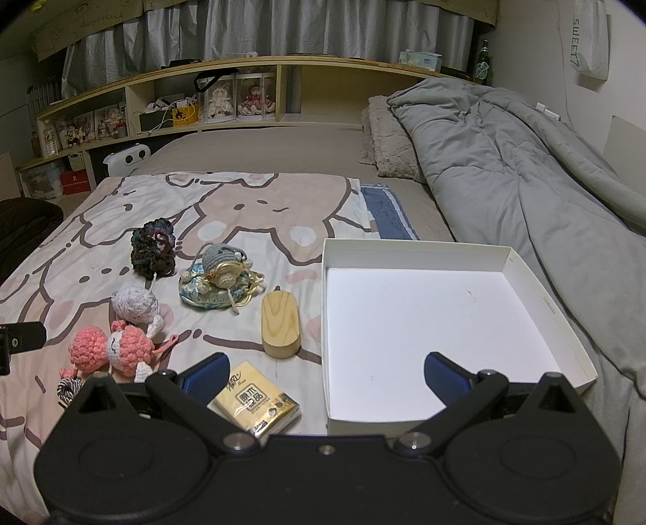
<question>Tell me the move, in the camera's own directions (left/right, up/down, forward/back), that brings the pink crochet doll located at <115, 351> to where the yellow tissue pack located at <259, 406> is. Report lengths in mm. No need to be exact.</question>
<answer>Right by 162 mm, down by 38 mm and back by 3 mm</answer>
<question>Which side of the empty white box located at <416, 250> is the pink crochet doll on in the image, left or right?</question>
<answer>Left</answer>
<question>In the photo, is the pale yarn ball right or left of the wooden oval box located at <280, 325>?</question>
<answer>Left</answer>
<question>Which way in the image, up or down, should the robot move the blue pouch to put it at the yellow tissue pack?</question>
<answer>Down</answer>
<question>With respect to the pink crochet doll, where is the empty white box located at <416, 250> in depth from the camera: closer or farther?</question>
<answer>Farther</answer>
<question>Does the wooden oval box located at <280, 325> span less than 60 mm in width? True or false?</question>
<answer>True</answer>
